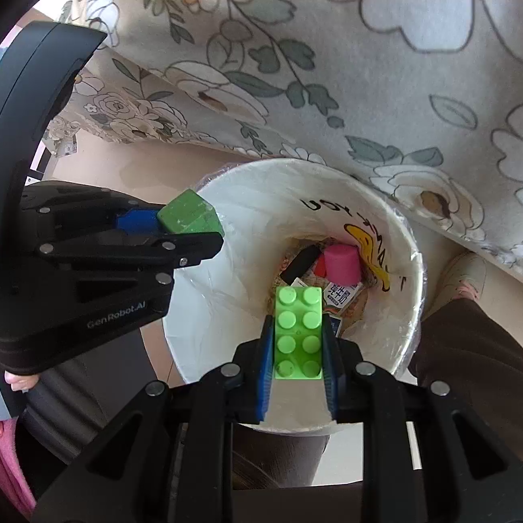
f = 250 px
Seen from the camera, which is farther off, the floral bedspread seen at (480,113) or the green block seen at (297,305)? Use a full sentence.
Of the floral bedspread seen at (480,113) and the green block seen at (297,305), the one sitting further away is the green block.
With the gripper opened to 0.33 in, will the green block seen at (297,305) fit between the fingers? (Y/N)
N.
